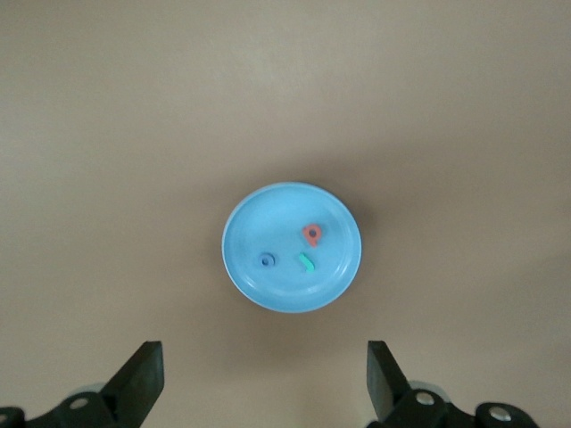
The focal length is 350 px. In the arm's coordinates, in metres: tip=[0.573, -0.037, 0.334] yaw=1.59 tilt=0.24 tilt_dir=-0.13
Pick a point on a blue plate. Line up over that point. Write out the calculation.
Blue plate: pixel (292, 238)
Where the gripper would land: (288, 187)
Error right in the image: about 0.003 m
Error up in the image: about -0.080 m
Image right, in the arm's axes = (cos(yaw), sin(yaw)) = (cos(1.59), sin(1.59)) = (-0.019, 1.000)
Image up, in the arm's axes = (-sin(yaw), cos(yaw)) = (-1.000, -0.019)
Move = error right * image right + error up * image up = 0.003 * (-0.019, 1.000) + (-0.080) * (-1.000, -0.019) = (0.080, 0.005) m
Goal = tip + move = (0.573, -0.037) + (0.080, 0.005) = (0.653, -0.032) m
Length of the move = sqrt(0.080^2 + 0.005^2) = 0.080 m
Already lined up (within 0.02 m)? 0.080 >= 0.02, so no
